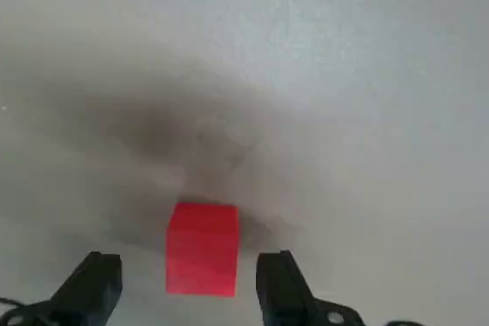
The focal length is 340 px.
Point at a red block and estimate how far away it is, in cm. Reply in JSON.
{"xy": [203, 247], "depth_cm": 16.0}
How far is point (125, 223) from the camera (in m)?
0.196
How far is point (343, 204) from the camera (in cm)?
19.1
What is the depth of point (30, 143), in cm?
18.5
